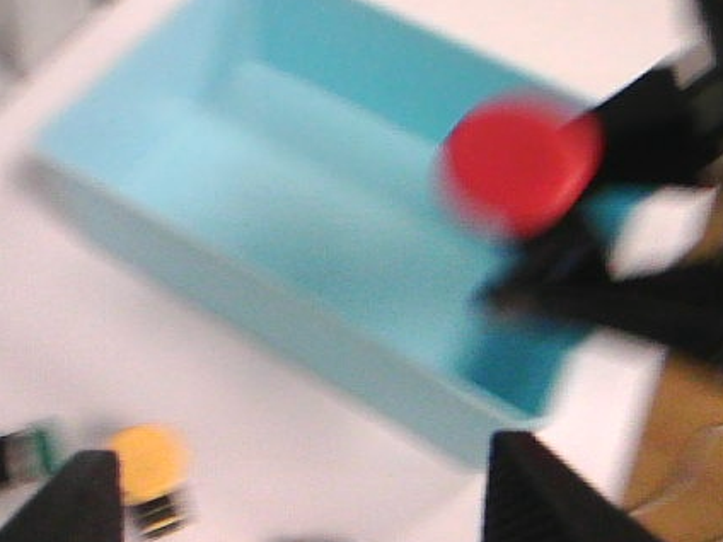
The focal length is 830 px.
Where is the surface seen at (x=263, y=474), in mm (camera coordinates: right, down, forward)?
(-56, 115, 478)

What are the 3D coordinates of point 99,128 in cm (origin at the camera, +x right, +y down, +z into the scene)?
(-15.7, -8.5, 49.2)

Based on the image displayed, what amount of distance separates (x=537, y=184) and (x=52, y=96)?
1.429ft

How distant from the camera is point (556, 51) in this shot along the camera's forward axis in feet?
2.19

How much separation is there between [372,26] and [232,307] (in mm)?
213

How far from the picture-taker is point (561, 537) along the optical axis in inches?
3.44

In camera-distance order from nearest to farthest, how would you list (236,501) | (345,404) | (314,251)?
(236,501) < (345,404) < (314,251)

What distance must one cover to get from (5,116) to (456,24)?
35.0 cm

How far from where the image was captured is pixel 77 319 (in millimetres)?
508

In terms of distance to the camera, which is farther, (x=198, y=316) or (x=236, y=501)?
(x=198, y=316)

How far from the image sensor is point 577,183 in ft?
0.84

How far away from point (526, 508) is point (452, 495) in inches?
15.89

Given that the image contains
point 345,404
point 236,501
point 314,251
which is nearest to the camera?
point 236,501

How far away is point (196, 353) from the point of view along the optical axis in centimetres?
50.9

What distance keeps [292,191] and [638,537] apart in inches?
19.49

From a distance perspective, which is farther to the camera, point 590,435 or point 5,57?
point 5,57

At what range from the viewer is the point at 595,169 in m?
0.30

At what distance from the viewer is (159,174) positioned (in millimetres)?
560

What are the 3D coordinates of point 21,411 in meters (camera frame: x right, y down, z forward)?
(-0.194, 0.080, 0.476)

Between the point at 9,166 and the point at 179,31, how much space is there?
5.91 inches

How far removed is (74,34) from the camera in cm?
61.1

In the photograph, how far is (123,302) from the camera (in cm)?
51.9

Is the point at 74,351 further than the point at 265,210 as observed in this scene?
No
